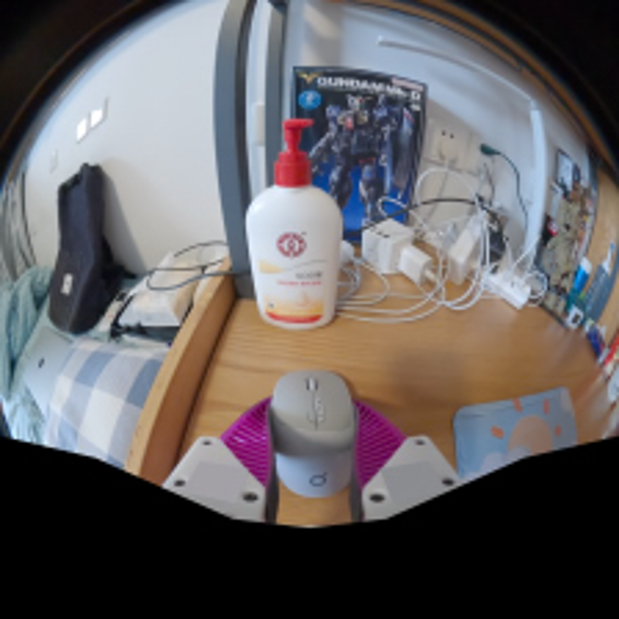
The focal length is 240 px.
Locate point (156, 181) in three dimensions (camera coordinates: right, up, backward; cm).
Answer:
(-39.3, 32.7, -45.6)

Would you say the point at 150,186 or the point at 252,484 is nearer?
the point at 252,484

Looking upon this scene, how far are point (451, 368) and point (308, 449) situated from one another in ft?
0.718

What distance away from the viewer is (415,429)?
0.659 ft

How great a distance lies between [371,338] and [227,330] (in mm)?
179

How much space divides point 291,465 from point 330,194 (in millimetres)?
386

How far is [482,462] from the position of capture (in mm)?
156

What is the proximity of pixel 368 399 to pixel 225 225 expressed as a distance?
25.0cm

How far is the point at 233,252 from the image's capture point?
286mm

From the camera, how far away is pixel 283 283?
243 millimetres

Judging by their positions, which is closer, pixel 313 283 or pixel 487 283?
pixel 313 283

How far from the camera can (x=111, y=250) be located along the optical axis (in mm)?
607

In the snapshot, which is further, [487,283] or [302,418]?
[487,283]

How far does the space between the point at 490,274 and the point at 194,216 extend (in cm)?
66.5

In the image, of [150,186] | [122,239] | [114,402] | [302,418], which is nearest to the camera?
[302,418]

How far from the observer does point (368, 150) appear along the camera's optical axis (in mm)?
314

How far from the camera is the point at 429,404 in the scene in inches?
8.62

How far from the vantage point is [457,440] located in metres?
0.182

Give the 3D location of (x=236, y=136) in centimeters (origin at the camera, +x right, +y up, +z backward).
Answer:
(-7.4, 17.2, -18.8)

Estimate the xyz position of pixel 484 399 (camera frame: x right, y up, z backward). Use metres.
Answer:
(0.209, -0.108, -0.215)

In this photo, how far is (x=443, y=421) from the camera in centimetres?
20.4

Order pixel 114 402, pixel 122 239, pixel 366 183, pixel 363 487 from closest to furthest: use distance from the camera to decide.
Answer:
pixel 363 487, pixel 114 402, pixel 366 183, pixel 122 239

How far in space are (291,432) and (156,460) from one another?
0.470ft
